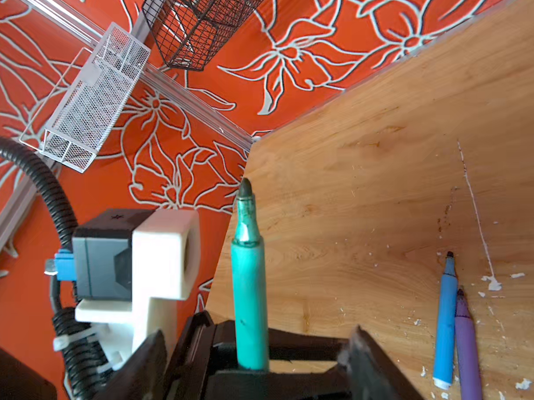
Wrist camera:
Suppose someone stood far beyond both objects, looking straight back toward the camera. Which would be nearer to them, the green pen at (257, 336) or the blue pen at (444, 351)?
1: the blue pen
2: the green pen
1
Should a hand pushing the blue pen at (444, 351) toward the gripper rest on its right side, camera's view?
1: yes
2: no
1
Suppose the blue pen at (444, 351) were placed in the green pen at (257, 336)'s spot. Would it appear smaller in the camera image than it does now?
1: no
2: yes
1
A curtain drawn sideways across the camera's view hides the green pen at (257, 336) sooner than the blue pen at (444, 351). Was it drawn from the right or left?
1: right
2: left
2
